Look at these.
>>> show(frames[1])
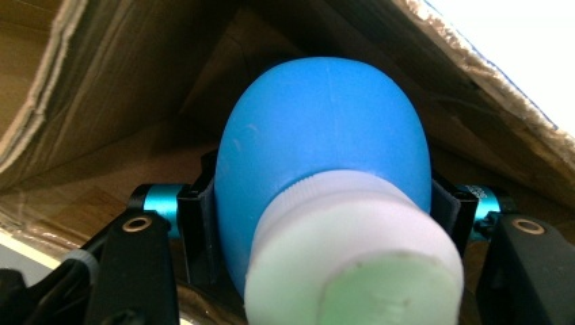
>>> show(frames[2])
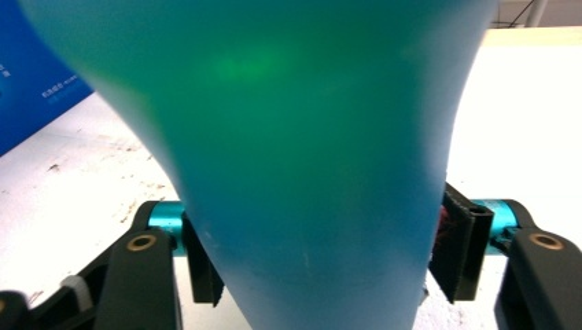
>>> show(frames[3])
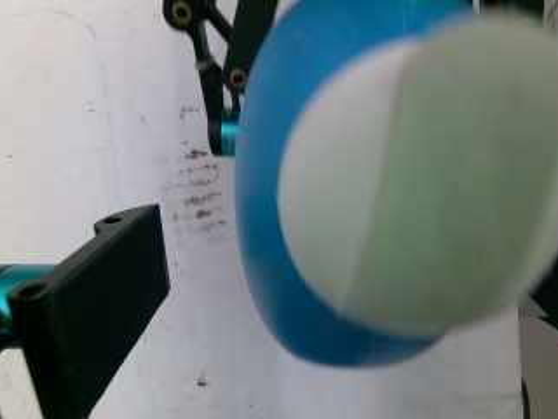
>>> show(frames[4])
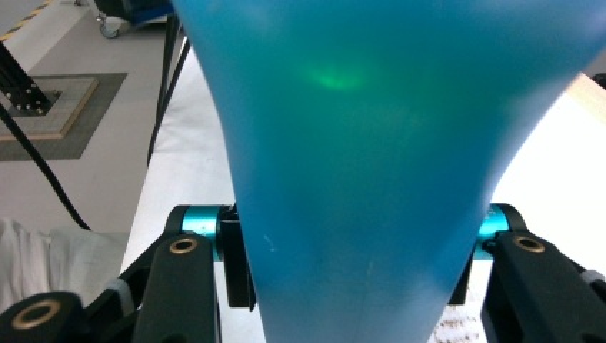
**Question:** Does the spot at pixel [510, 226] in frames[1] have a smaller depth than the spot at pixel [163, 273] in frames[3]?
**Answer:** Yes

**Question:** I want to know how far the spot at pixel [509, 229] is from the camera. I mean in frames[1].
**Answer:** 7.3cm

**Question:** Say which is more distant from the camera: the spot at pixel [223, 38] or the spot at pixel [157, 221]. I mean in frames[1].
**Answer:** The spot at pixel [223, 38]

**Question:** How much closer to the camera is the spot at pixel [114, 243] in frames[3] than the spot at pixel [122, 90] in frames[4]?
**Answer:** 144.6cm

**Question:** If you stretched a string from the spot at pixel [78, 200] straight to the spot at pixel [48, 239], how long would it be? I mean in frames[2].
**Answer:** 3.7cm

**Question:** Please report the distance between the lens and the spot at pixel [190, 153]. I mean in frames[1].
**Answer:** 19.4cm

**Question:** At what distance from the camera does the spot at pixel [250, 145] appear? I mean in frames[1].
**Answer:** 8.4cm

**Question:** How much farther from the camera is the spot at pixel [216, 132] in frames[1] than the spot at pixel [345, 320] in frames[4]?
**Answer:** 15.7cm

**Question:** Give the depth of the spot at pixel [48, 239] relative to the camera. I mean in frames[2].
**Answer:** 21.9cm

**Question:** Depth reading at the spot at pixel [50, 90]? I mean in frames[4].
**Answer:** 147.6cm

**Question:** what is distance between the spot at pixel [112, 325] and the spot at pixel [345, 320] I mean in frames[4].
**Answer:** 5.0cm

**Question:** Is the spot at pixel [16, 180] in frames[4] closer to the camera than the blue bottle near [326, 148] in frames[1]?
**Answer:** No

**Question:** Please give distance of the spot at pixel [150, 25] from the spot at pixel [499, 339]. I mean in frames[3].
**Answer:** 36.6cm

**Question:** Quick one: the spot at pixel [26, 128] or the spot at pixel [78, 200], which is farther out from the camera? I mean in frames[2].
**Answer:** The spot at pixel [26, 128]

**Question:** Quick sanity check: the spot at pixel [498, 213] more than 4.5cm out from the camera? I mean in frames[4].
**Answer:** Yes

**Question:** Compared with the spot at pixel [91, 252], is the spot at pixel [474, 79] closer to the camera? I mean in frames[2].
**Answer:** No

